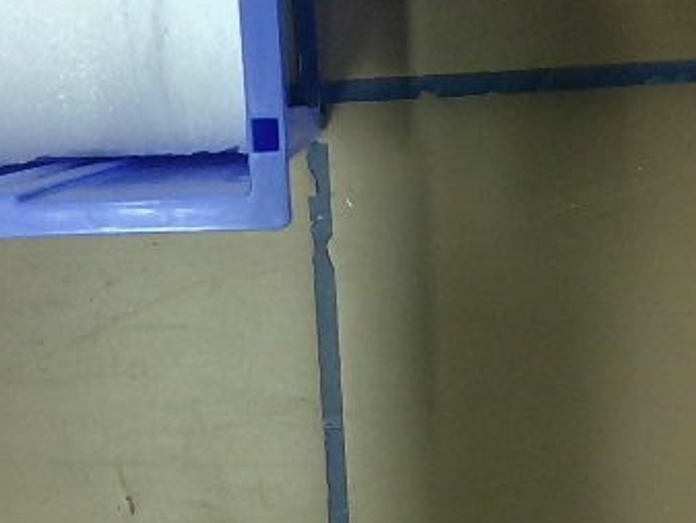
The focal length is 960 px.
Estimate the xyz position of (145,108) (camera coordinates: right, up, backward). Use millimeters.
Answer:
(-85, 64, -405)

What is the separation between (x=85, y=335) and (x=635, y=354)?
0.260m

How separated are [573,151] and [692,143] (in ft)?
0.175

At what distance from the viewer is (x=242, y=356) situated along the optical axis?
457 millimetres

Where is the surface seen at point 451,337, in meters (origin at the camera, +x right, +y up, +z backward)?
(0.049, -0.036, -0.450)

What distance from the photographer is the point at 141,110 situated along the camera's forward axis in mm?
405

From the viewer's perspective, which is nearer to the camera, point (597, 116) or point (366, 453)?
point (597, 116)

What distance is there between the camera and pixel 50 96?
1.332ft

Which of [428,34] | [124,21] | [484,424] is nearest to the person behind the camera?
[124,21]

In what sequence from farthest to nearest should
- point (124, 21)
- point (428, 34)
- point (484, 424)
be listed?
point (484, 424)
point (428, 34)
point (124, 21)

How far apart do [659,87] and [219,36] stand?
0.636ft

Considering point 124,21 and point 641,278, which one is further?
point 641,278

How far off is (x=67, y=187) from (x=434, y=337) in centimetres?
18.9

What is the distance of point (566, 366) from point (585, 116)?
11.6 cm

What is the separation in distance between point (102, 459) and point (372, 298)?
156 millimetres

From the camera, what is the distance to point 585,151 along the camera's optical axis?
43.2cm

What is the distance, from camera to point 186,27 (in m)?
0.399

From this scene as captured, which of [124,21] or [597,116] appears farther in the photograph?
[597,116]

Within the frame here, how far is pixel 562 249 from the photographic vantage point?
17.34 inches

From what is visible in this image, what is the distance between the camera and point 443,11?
0.424 metres

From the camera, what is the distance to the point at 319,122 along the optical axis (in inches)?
16.54

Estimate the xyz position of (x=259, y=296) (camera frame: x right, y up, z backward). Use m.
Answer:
(-0.042, -0.017, -0.451)

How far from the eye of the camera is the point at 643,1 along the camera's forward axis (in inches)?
16.53
